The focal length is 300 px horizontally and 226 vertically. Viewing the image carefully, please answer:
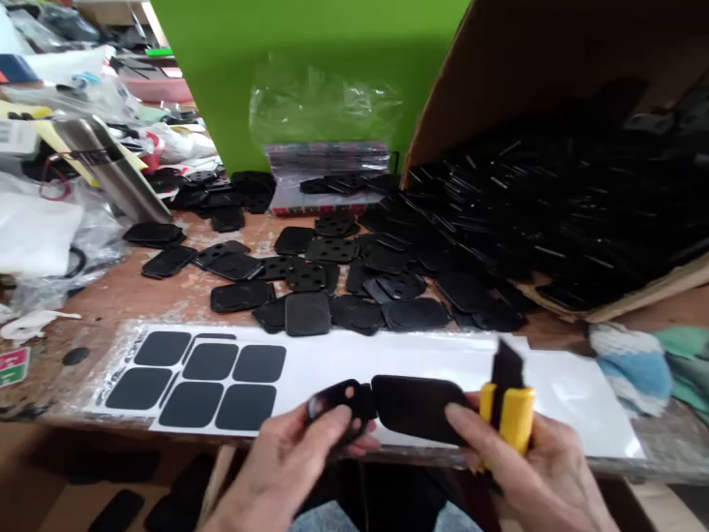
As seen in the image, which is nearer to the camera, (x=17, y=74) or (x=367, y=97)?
(x=367, y=97)

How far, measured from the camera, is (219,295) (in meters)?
0.42

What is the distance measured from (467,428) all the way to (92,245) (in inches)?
23.75

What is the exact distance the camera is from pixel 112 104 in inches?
35.92

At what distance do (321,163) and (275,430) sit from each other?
1.964ft

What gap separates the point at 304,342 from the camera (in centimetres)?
37.1

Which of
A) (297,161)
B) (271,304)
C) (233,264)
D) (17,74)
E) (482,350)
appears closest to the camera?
(482,350)

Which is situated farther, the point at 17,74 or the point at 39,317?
the point at 17,74

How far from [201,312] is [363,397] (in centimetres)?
27.5

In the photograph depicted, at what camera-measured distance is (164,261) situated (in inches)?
19.04

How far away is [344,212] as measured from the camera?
0.59m

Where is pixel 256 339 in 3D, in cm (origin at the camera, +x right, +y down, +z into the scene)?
(-12.2, 12.1, 37.2)

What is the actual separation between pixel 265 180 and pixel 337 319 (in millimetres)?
444

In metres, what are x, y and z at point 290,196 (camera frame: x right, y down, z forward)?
(-0.126, -0.180, 0.587)

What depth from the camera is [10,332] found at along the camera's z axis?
1.213 feet

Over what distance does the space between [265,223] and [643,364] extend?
58.6 centimetres

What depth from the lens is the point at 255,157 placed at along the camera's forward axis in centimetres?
60.5

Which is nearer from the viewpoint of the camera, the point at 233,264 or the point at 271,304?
the point at 271,304

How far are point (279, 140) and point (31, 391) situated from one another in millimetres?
604

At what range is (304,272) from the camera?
44.8 centimetres

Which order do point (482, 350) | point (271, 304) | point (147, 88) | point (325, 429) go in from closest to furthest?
1. point (325, 429)
2. point (482, 350)
3. point (271, 304)
4. point (147, 88)

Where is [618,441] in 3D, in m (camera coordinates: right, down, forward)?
(0.250, 0.221, 0.298)

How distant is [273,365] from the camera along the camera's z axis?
0.34 m
